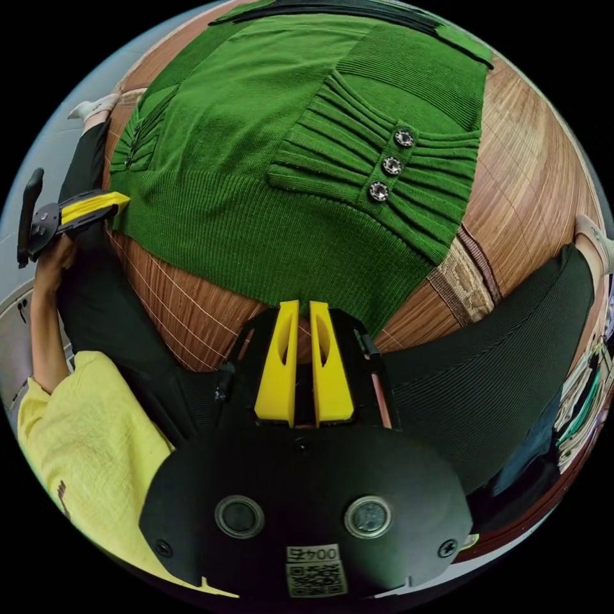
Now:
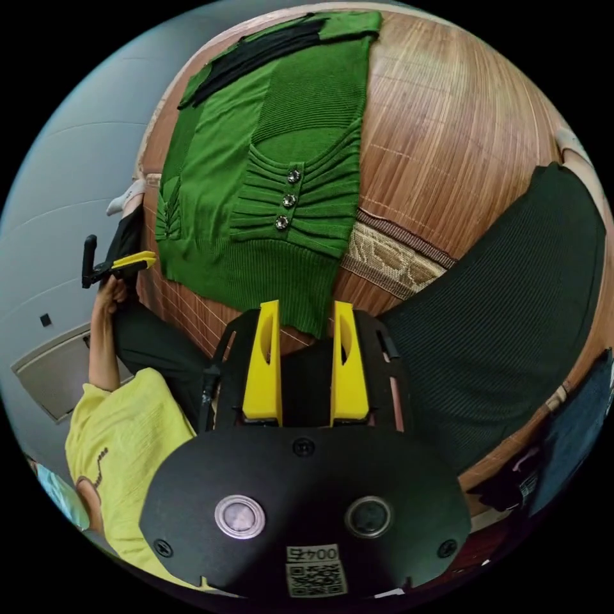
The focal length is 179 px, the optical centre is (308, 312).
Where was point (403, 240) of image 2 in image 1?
[480, 266]
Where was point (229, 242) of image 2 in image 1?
[260, 186]
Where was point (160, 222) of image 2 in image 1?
[122, 146]
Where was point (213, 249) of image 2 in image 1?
[214, 190]
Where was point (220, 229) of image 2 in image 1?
[242, 160]
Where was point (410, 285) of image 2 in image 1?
[468, 308]
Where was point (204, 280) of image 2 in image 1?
[178, 238]
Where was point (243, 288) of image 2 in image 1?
[260, 263]
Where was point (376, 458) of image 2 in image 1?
on the gripper
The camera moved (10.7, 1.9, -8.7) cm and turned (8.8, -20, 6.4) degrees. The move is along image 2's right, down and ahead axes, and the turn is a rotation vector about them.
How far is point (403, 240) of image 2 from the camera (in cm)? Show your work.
Same point in image 1: (480, 266)
Lens distortion: too large to triangulate
Depth ≈ 15.5 cm
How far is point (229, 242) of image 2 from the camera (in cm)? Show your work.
Same point in image 1: (260, 186)
Lens distortion: too large to triangulate
Depth ≈ 22.9 cm
